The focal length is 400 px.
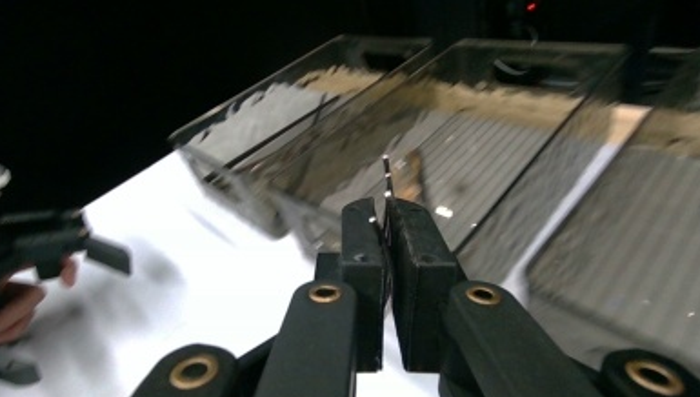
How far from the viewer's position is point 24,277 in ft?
1.315

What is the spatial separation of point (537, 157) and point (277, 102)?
334 millimetres

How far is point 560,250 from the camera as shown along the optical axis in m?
0.205

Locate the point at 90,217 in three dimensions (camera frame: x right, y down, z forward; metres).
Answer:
(-0.322, 0.024, 0.478)

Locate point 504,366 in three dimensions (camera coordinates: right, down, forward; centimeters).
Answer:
(2.1, 2.3, 5.3)

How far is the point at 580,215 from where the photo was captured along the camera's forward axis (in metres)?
0.211

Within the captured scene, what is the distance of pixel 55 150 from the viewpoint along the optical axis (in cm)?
58.7

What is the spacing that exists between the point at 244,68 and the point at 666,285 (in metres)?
0.841

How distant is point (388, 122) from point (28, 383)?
1.137ft

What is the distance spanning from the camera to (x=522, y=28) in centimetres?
164.9

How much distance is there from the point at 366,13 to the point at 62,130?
112.4 cm

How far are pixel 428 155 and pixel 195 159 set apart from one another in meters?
0.227

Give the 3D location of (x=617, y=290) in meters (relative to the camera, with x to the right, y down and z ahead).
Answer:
(0.163, 0.056, 0.243)

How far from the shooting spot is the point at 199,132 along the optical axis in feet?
1.402

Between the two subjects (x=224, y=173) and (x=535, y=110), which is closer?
(x=224, y=173)

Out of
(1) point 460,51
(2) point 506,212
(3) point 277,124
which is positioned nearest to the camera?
(2) point 506,212

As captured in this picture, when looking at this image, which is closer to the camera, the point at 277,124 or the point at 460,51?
the point at 460,51

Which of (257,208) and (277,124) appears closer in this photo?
(257,208)

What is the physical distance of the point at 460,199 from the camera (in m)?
0.337

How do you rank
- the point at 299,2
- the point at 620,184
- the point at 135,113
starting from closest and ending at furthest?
the point at 620,184, the point at 135,113, the point at 299,2

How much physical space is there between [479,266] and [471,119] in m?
0.241

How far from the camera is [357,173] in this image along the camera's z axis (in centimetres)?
38.6

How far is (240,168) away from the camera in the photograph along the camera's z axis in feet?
1.499
